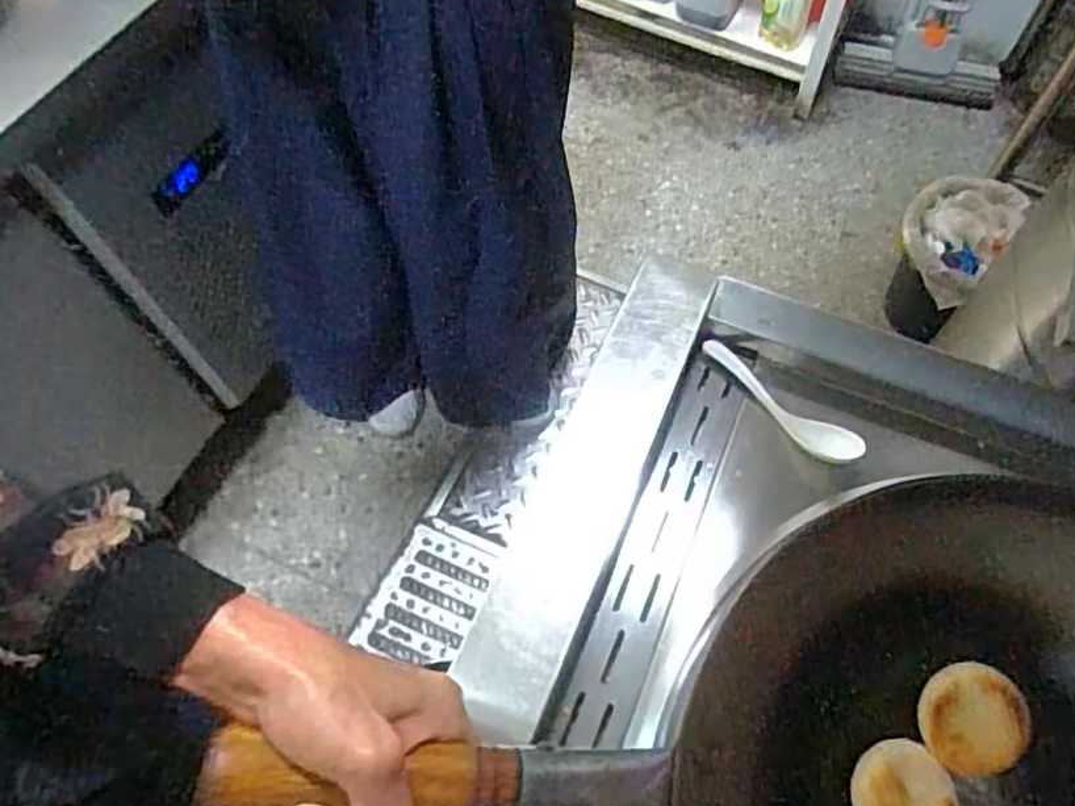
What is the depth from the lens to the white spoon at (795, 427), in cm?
68.7
